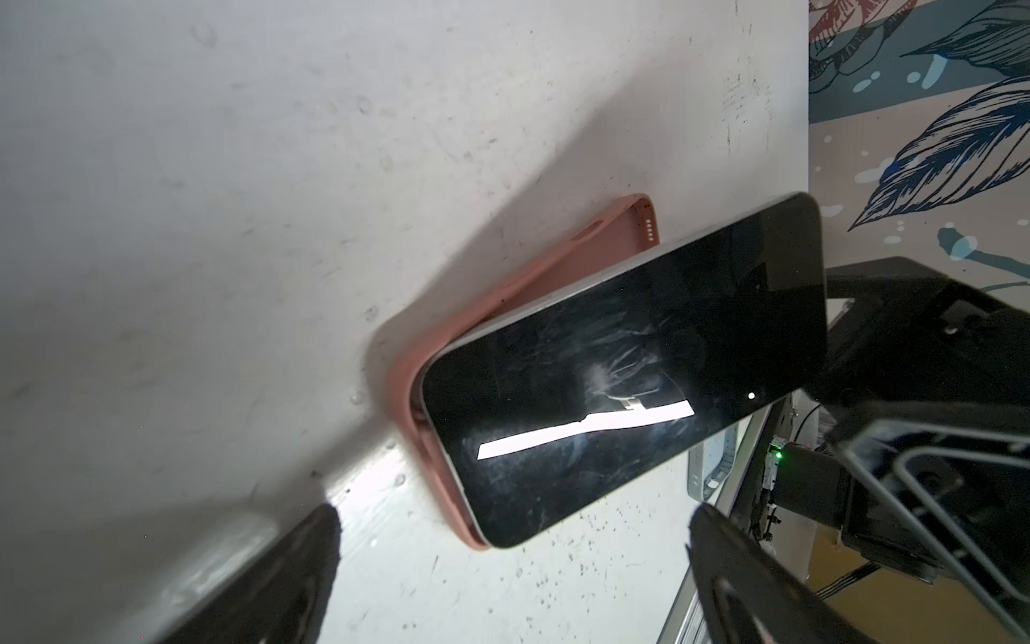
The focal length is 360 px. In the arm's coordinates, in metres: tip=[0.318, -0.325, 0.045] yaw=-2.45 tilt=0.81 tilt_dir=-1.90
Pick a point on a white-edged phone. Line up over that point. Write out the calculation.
White-edged phone: at (624, 379)
Going straight down, the gripper lands at: (466, 492)
Offset right in the image ≈ 0.045 m
Offset up in the image ≈ 0.030 m
Image right, in the arm's axes = (cos(yaw), sin(yaw)) = (cos(-2.45), sin(-2.45)) = (-0.770, -0.638)
Image up, in the arm's axes = (-sin(yaw), cos(yaw)) = (0.638, -0.770)
Move = offset right * image right + offset up * image up = 0.045 * (-0.770, -0.638) + 0.030 * (0.638, -0.770) = (-0.016, -0.052) m
Goal = tip + move = (0.318, -0.325) + (-0.016, -0.052) = (0.302, -0.377) m
Distance to move = sqrt((-0.016)^2 + (-0.052)^2) = 0.054 m
Lined up to begin with (within 0.02 m)? 0.054 >= 0.02, so no
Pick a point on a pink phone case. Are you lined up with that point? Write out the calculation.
Pink phone case: at (502, 295)
Going straight down, the gripper lands at: (466, 492)
Offset right in the image ≈ 0.020 m
Offset up in the image ≈ 0.055 m
Image right, in the arm's axes = (cos(yaw), sin(yaw)) = (cos(-2.45), sin(-2.45)) = (-0.770, -0.638)
Image up, in the arm's axes = (-sin(yaw), cos(yaw)) = (0.638, -0.770)
Move = offset right * image right + offset up * image up = 0.020 * (-0.770, -0.638) + 0.055 * (0.638, -0.770) = (0.020, -0.055) m
Goal = tip + move = (0.318, -0.325) + (0.020, -0.055) = (0.338, -0.380) m
Distance to move = sqrt(0.020^2 + (-0.055)^2) = 0.059 m
Lined up (within 0.02 m)? 0.059 >= 0.02, so no
